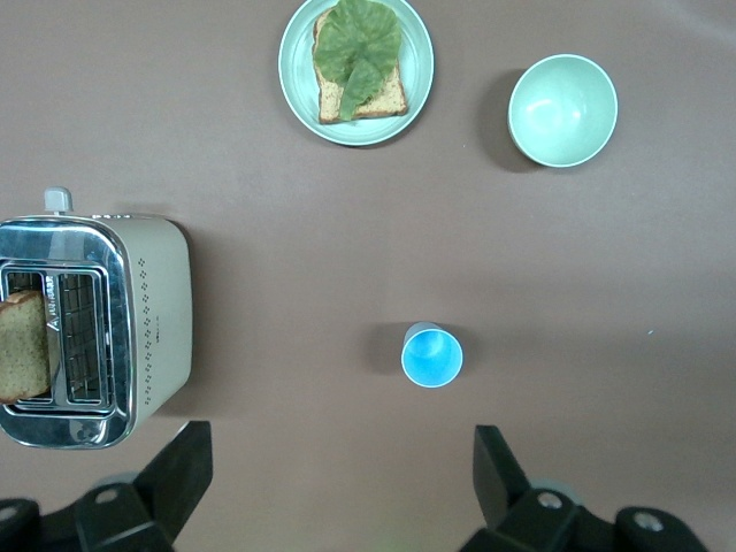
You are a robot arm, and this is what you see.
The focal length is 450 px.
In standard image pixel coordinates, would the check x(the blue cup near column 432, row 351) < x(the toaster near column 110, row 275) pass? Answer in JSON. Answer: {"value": "no"}
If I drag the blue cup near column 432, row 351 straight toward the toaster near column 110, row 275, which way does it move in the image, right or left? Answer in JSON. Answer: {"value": "left"}
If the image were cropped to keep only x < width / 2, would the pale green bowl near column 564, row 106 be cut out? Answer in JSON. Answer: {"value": "yes"}
